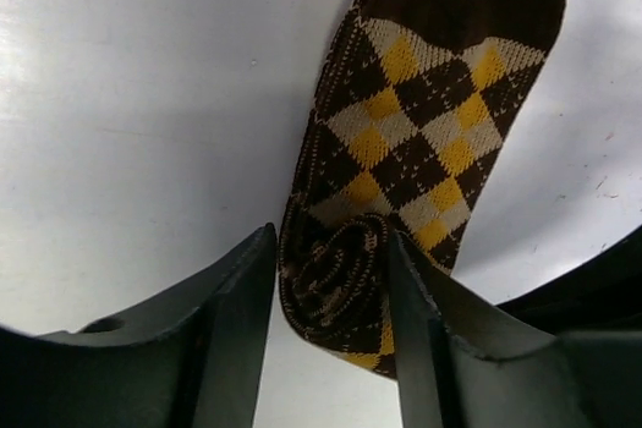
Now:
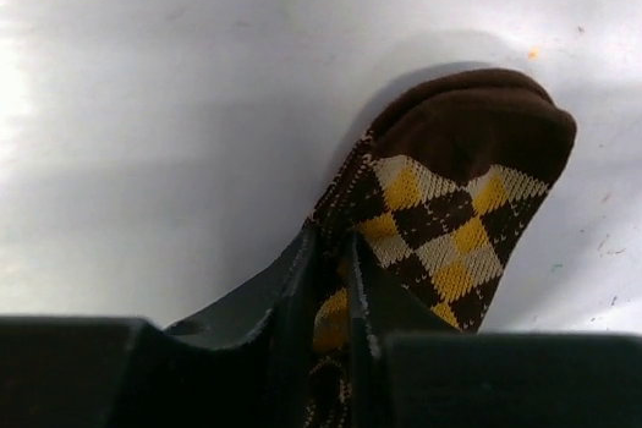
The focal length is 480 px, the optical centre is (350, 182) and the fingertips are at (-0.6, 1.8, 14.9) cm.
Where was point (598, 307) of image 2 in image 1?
[589, 251]
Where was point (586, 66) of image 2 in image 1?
out of view
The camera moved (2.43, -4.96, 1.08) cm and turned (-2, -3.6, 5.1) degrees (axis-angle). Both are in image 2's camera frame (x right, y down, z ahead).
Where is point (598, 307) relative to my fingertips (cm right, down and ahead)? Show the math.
Same point in image 1: (589, 251)
Lens distortion: small
With the camera's turn undone = (589, 251) rotated by (2, 3.6, -5.1) degrees = (632, 213)
Parallax in y = 213 - 307 = -94 px
Pixels from centre = 213 - 182 = 31 px
Depth = (focal length · move down - pixels from centre · move ahead) / parallax = (480 · (-4.96) - 31 · 1.08) / (-94) = (-2380.8 - 33.48) / (-94) = -2414.28 / (-94) = 25.7 cm
Right of the camera ≈ 13.5 cm
Down from the camera ≈ 6.7 cm
Offset = (right, down, depth) - fingertips = (13.5, 6.7, 25.7) - (-0.6, 1.8, 14.9) = (14.1, 4.9, 10.8) cm
Would closing now pinch that exact spot? no
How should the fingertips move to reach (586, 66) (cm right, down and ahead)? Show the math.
Same point in image 1: out of view, so can't triangulate
Depth by eye ≈ 17.4 cm
Right of the camera = (x - centre x) · depth / focal length = (586 - 350) · 17.4 / 480 = 8.6 cm
Down from the camera = (y - centre y) · depth / focal length = (66 - 182) · 17.4 / 480 = -4.2 cm
Offset = (right, down, depth) - fingertips = (8.6, -4.2, 17.4) - (-0.6, 1.8, 14.9) = (9.2, -6.0, 2.5) cm
Would closing now pinch that exact spot? no
